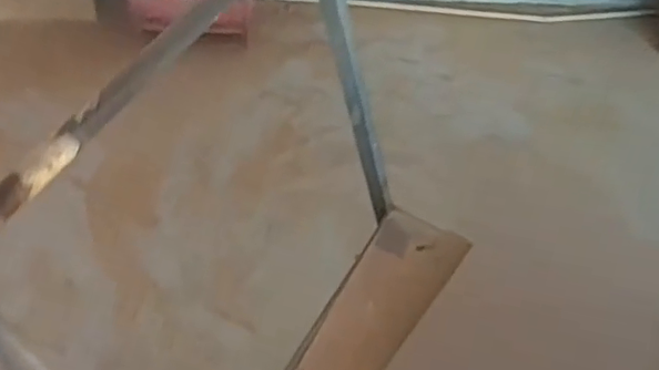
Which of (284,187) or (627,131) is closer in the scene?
(284,187)

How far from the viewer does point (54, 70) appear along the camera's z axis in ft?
6.741

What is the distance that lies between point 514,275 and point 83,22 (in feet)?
5.588

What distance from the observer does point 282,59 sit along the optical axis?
236.4 centimetres

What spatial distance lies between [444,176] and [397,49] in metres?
0.469

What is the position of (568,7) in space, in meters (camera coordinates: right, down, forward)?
(0.840, -0.633, 2.439)

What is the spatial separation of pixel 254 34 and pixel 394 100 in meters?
0.530

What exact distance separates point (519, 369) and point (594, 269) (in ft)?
1.329

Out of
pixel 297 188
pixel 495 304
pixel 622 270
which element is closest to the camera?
pixel 297 188

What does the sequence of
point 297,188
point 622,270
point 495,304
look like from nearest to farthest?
point 297,188, point 622,270, point 495,304

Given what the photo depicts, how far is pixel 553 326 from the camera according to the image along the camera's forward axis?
2.133 metres

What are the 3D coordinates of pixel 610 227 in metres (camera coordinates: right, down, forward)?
(0.855, 0.137, 2.083)

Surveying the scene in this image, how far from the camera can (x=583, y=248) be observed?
2.129 meters

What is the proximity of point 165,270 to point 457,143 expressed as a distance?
1136 mm

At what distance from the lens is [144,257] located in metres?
1.624

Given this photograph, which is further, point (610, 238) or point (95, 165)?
point (610, 238)

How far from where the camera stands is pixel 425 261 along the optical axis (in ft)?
3.829

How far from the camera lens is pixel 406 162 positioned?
2291 mm

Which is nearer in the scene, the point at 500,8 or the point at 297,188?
the point at 297,188

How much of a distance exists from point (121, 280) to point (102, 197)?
26.9cm

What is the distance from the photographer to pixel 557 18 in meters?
2.465

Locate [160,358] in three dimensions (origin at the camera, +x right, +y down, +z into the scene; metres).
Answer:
(-0.409, 0.419, 1.465)

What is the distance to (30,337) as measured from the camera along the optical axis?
136.0 centimetres
